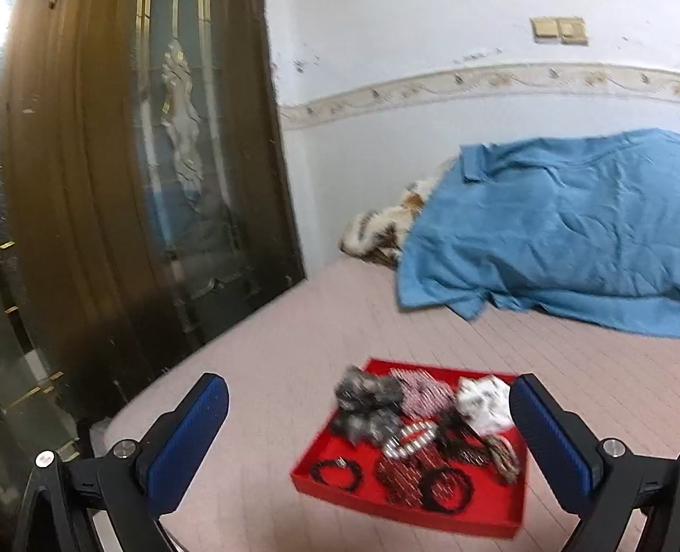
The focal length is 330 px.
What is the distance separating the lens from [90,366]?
2.300 feet

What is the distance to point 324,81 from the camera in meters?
1.122

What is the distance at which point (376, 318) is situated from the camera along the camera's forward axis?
67.7 centimetres

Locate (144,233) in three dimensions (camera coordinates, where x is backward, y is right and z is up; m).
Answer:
(-0.836, -0.563, 0.121)

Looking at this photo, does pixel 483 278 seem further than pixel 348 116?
No

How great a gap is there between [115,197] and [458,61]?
107.4 cm

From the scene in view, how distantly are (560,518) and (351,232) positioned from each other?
36.07 inches

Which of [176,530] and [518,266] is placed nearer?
[176,530]

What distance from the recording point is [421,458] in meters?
0.295

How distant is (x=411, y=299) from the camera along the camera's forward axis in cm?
67.7

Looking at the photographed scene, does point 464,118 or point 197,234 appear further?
point 197,234

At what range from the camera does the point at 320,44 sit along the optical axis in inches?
42.25

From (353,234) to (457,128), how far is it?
0.468 meters

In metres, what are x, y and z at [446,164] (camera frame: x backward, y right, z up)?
(-0.948, 0.320, 0.345)

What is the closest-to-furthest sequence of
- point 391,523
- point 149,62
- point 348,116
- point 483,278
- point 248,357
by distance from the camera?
1. point 391,523
2. point 248,357
3. point 483,278
4. point 149,62
5. point 348,116

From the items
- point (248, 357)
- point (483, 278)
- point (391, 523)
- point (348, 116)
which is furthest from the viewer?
point (348, 116)

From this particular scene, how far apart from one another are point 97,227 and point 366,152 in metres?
0.907

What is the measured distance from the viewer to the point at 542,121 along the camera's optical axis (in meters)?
0.757

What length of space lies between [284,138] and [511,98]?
2.721 feet

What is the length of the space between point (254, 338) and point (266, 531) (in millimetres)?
443

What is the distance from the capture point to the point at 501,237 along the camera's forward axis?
64.8 cm

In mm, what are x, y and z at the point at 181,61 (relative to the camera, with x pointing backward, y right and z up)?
(-838, -535, 697)

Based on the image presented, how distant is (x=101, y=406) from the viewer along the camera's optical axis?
0.721 m
